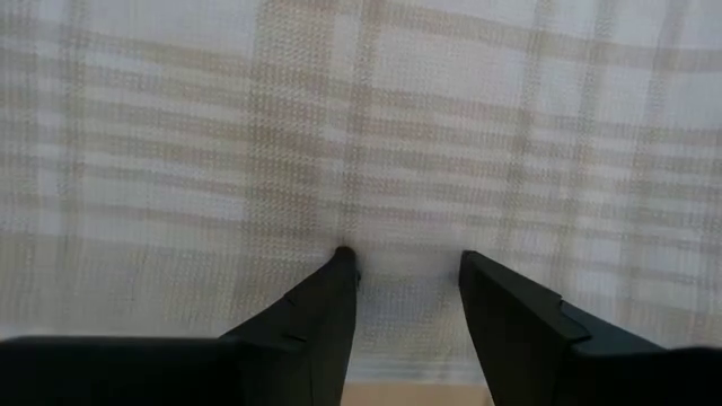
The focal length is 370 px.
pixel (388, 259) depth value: 4.4 inches
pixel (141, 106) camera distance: 3.8 inches
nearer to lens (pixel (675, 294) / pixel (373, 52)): pixel (373, 52)
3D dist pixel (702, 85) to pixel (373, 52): 4.4 inches
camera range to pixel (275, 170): 4.1 inches
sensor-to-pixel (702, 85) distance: 4.8 inches
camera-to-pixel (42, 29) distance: 3.6 inches
